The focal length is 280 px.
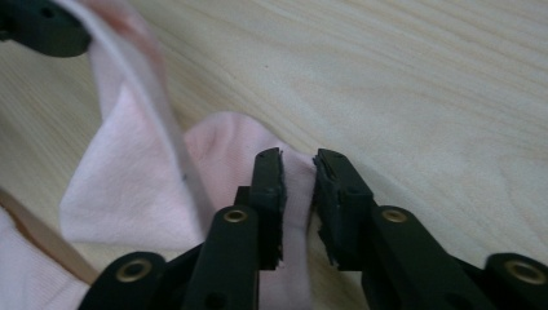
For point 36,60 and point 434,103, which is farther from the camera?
point 36,60

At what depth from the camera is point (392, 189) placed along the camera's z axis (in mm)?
109

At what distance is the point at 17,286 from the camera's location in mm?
118

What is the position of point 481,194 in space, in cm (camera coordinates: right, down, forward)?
(7.6, 1.4, 10.2)

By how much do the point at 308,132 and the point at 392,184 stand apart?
0.131ft

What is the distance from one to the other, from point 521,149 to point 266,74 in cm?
10.7

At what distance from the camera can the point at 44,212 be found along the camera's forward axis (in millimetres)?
138

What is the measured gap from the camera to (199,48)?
149mm

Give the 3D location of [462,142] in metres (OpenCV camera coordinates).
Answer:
(0.074, -0.005, 0.108)

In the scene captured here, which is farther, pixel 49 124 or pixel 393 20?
pixel 49 124

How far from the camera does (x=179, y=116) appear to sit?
13.8 cm

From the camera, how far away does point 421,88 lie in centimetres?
11.8

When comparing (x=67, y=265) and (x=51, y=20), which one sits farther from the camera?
(x=67, y=265)

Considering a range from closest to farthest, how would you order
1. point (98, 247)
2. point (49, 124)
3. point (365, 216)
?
point (365, 216), point (98, 247), point (49, 124)

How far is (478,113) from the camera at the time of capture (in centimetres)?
11.0

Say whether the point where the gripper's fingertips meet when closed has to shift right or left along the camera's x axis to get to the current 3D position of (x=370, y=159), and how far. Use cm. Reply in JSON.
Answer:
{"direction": "right", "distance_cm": 3.0}

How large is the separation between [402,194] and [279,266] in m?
0.05

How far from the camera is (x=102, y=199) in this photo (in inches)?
3.53

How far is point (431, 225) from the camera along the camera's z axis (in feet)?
0.34

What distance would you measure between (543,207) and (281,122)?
0.330 ft

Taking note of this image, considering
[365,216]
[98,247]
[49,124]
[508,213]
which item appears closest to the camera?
[365,216]

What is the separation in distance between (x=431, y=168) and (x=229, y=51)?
10.8cm

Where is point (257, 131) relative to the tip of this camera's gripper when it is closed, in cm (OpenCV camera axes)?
(-1.5, -1.8, 0.5)

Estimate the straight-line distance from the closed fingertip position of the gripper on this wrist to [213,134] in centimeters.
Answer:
3.8

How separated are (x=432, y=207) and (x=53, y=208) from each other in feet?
0.56

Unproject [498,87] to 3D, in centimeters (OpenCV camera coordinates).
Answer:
(9.1, -2.8, 11.2)

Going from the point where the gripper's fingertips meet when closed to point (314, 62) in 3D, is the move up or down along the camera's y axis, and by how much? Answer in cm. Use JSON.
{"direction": "up", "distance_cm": 5.2}
